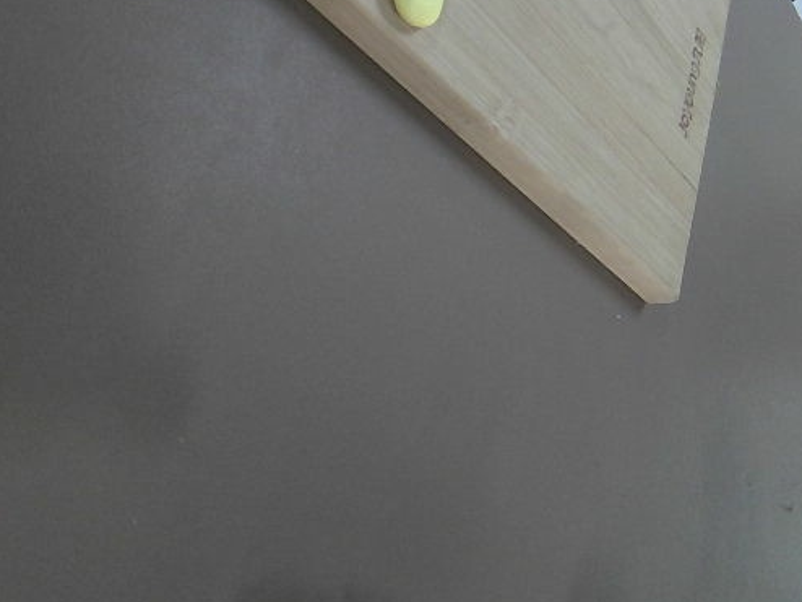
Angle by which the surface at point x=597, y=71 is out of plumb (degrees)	90
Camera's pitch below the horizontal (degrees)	47
